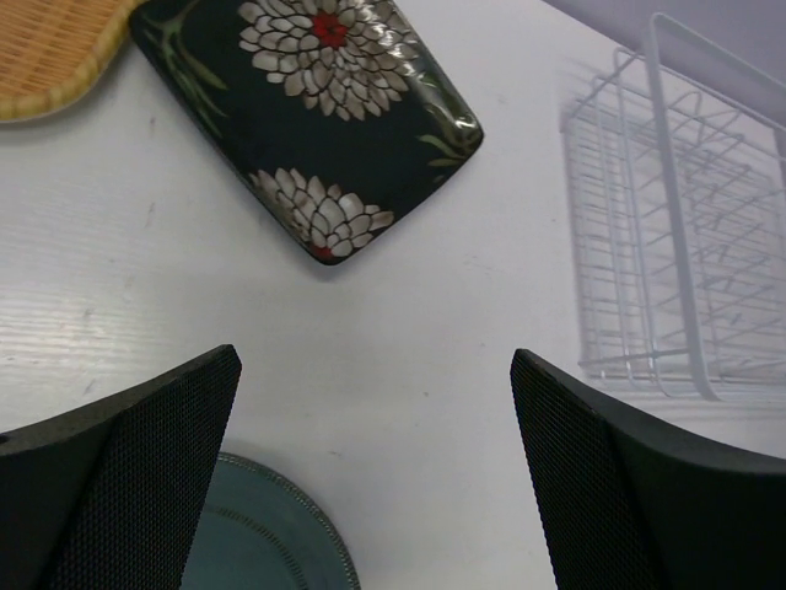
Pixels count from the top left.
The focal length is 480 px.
(1) Determine the axial distance between the fingertips and the black floral plate @ (332, 110). I need it in centimetres. Answer in a sentence.
Solution: The forward offset of the black floral plate @ (332, 110) from the gripper's fingertips along the gripper's axis is 24.0 centimetres.
(2) Does reaching the teal plate @ (265, 537) mean moving the hand left or right? Answer in a sentence.
Solution: Horizontally, the teal plate @ (265, 537) is offset from the gripper to the left.
(3) Relative to the gripper, how far over to the left or right is the yellow woven plate @ (58, 43)? I need it in centimetres. Answer in a sentence.
Solution: The side-to-side move that centers the gripper on the yellow woven plate @ (58, 43) is 17.8 centimetres left.
(4) fingertips to the yellow woven plate @ (58, 43), forward component along the gripper's axis only? I need it in centimetres. Answer in a sentence.
Solution: The forward offset of the yellow woven plate @ (58, 43) from the gripper's fingertips along the gripper's axis is 18.8 centimetres.
(5) Left or right of the claw is the black floral plate @ (332, 110)? Answer in a sentence.
Solution: To grasp the black floral plate @ (332, 110), the jaws have to slide left.
